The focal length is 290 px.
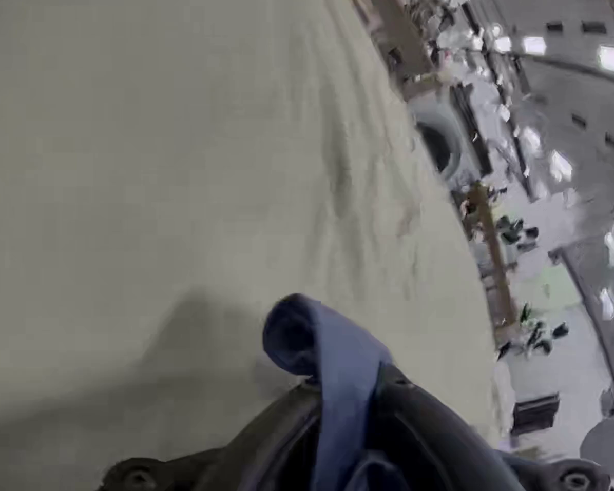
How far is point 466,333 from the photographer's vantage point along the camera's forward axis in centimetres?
61.5

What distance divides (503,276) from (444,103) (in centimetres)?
136.9

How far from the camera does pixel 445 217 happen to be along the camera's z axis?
837mm

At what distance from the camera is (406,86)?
140.7 centimetres

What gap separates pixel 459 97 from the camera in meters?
1.26

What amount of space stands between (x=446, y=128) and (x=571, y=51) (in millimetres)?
8127

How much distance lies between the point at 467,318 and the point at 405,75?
142.0 cm

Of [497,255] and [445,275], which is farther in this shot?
[497,255]

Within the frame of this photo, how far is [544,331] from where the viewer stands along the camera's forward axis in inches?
127.39

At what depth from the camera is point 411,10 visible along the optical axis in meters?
1.23

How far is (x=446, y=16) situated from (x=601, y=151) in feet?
28.66

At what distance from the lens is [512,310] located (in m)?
2.08

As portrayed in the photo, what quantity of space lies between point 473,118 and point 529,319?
3924mm

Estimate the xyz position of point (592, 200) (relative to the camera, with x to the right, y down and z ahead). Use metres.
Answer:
(6.678, -1.037, 4.586)

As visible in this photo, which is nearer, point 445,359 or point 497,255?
point 445,359

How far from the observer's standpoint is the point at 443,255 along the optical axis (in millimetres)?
613

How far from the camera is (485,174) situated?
1.48 m

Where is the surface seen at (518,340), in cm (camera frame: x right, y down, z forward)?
(309.0, 147.3, 342.7)

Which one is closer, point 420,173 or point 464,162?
point 420,173

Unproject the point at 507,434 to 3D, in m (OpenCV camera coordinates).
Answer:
(0.705, 0.721, 0.757)

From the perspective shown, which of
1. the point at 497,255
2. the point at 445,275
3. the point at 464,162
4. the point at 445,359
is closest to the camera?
the point at 445,359

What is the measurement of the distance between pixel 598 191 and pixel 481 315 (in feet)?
24.23

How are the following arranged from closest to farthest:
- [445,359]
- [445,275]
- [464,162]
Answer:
[445,359] < [445,275] < [464,162]
